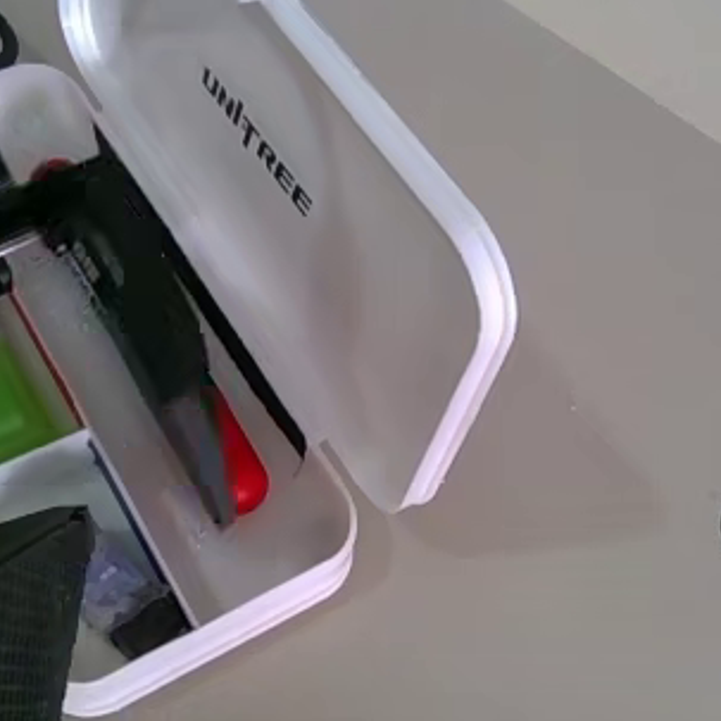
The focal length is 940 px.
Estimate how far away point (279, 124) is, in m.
0.204
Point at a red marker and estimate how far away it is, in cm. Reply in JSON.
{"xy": [236, 455], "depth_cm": 23.4}
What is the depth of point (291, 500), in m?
0.243
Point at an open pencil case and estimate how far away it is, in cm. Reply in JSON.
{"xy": [308, 189], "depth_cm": 20.5}
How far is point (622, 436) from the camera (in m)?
0.273
